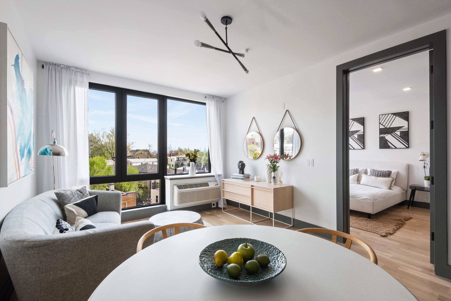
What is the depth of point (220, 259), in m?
0.890
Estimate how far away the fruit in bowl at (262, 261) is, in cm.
87.1
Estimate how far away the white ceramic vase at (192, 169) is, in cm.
449.6
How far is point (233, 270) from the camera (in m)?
0.796
